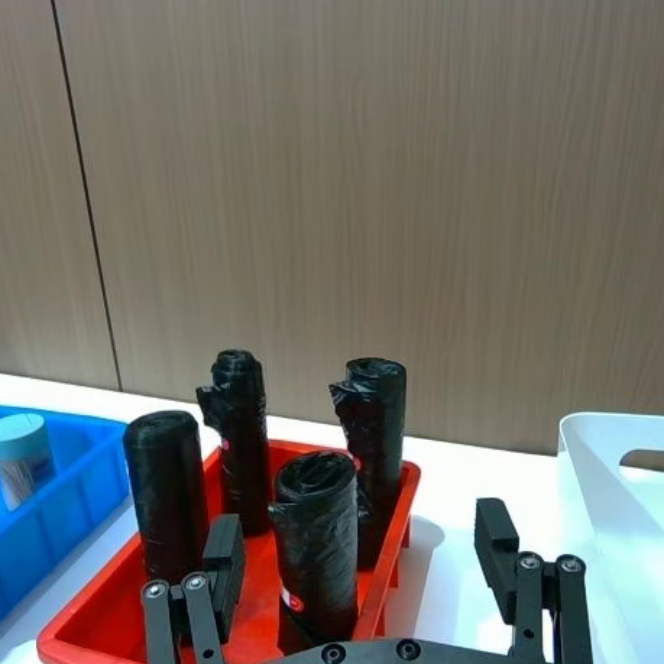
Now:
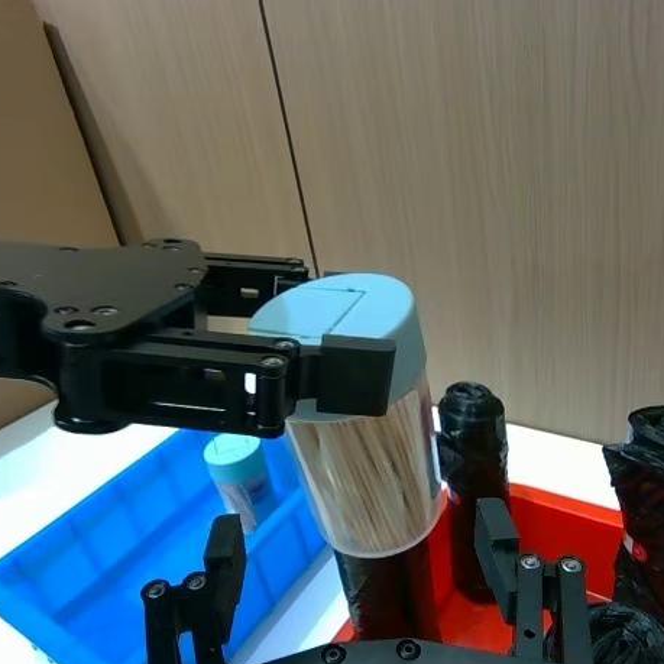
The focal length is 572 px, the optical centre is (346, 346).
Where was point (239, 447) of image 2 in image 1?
[21, 426]
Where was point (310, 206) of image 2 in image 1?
[98, 220]
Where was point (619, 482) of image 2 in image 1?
[341, 409]
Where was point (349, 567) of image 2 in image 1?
[136, 464]
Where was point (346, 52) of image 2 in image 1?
[139, 90]
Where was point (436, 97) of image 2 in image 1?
[215, 138]
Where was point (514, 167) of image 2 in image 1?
[276, 198]
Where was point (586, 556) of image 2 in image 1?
hidden
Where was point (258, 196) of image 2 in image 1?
[45, 207]
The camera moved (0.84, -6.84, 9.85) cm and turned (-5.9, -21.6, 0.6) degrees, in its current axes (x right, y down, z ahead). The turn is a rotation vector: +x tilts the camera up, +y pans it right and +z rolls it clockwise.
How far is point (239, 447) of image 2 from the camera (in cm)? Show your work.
Same point in image 1: (21, 426)
Lens distortion: small
Corrected for the turn = (21, 426) rotated by (5.9, 21.6, -0.6) degrees = (268, 362)
Parallax in y = 362 - 447 = -85 px
Pixels from centre = 362 - 346 = 16 px
Depth = (focal length * move down - pixels from centre * move ahead) / parallax = (572 * (-6.84) - 16 * 9.85) / (-85) = (-3912.48 - 157.6) / (-85) = -4070.08 / (-85) = 47.9 cm
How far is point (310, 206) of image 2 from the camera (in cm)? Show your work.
Same point in image 1: (98, 220)
Lens distortion: small
Corrected for the turn = (98, 220) rotated by (5.9, 21.6, -0.6) degrees = (323, 171)
Parallax in y = 171 - 206 = -35 px
Pixels from centre = 171 - 346 = -175 px
Depth = (focal length * move down - pixels from centre * move ahead) / parallax = (572 * (-6.84) - (-175) * 9.85) / (-35) = (-3912.48 - (-1723.75)) / (-35) = -2188.73 / (-35) = 62.5 cm
